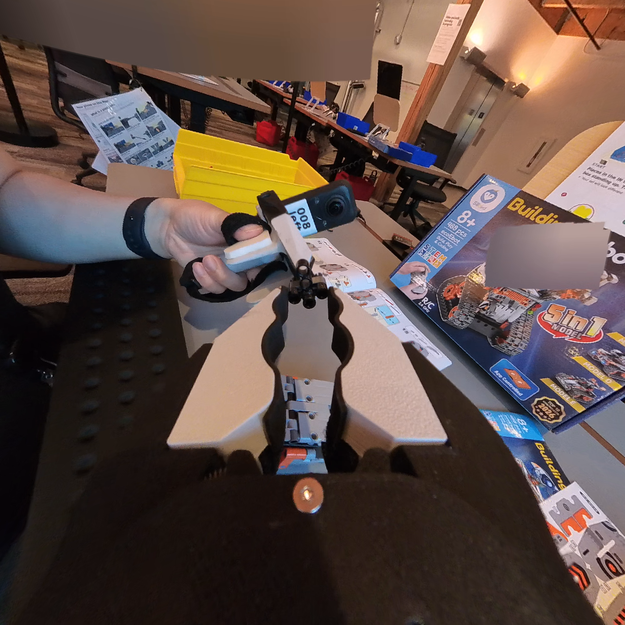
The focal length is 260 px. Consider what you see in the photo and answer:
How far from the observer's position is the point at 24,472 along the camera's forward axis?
21.9 cm

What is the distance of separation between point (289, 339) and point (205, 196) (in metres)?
0.305

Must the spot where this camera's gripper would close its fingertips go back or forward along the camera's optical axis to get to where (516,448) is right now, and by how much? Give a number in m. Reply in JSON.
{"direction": "forward", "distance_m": 0.163}

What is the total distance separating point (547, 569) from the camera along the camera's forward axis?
4.4cm

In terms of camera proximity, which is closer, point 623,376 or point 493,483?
point 493,483

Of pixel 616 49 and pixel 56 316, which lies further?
pixel 616 49

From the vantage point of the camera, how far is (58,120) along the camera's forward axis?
2.395m

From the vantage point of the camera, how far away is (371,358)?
87 mm

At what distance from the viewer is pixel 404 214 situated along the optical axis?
3.265 meters

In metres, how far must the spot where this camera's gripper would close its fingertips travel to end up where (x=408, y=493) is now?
0.115

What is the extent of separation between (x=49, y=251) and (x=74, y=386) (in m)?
0.172

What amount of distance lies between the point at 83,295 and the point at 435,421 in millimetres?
345

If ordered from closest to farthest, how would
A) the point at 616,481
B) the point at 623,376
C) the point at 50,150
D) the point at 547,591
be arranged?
the point at 547,591, the point at 623,376, the point at 616,481, the point at 50,150

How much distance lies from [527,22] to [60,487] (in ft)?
26.920

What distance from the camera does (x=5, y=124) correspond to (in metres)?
1.876

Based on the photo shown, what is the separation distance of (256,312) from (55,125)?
11.606 feet

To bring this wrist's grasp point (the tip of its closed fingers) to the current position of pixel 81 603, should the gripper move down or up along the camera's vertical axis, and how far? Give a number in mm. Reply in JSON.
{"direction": "down", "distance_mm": 56}

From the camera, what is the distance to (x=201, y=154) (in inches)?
22.54

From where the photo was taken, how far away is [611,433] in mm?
395

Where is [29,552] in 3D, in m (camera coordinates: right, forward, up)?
(-0.154, 0.143, -0.131)

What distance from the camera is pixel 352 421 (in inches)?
2.74

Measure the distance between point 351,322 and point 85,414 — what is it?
220 millimetres

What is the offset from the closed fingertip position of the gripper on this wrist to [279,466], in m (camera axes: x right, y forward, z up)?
(-0.025, 0.062, -0.140)

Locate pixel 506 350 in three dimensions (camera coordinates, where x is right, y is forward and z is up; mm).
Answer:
(270, 366, -53)

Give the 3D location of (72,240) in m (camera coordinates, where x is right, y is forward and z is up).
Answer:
(-0.251, 0.274, 0.076)

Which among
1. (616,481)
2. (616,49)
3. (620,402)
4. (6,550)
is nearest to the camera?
(6,550)

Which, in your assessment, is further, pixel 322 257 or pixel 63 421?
pixel 322 257
